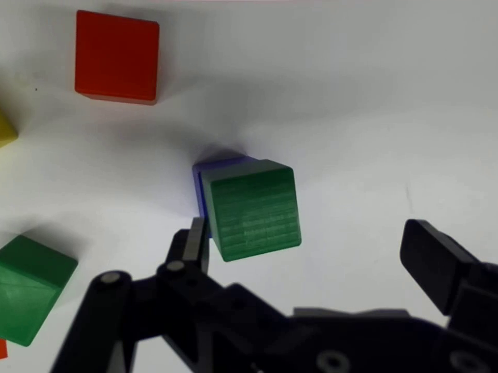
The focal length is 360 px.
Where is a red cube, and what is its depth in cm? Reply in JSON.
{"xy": [115, 39], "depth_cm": 22.2}
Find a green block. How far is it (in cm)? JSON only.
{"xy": [28, 271], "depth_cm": 23.8}
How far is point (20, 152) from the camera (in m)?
0.266
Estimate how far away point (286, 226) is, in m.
0.210
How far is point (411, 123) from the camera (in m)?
0.331
